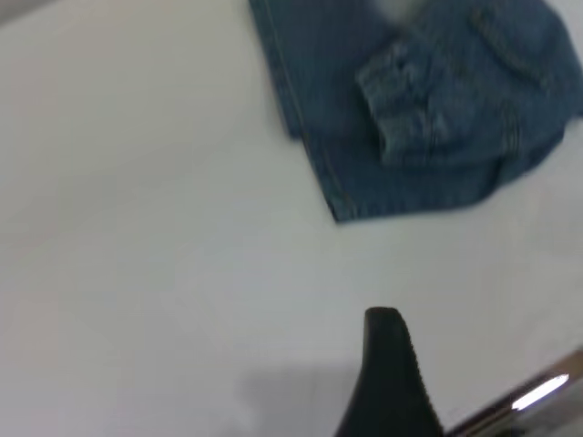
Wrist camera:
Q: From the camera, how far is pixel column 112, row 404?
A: Looks like 0.49 m.
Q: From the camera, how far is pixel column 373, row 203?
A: Looks like 0.54 m.
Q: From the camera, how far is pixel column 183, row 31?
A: Looks like 0.58 m.
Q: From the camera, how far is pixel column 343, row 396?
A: Looks like 0.50 m.
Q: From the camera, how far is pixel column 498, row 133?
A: Looks like 0.51 m.
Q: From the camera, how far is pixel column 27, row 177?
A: Looks like 0.54 m.
